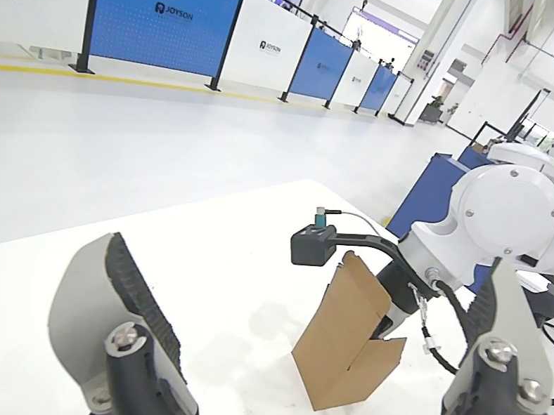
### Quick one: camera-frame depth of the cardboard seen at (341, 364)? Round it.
Somewhere near 34 centimeters.

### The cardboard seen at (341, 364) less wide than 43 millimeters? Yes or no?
no

